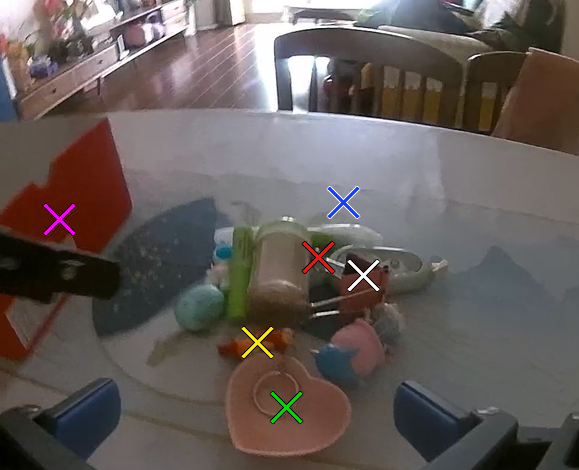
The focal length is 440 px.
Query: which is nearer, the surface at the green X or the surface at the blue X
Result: The surface at the green X.
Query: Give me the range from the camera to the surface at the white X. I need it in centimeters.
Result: Approximately 28.9 centimetres.
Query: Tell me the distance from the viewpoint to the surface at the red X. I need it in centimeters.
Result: Approximately 34.5 centimetres.
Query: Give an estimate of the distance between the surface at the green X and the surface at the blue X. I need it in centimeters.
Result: Approximately 23.3 centimetres.
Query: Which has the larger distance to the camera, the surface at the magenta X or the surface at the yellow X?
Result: The surface at the magenta X.
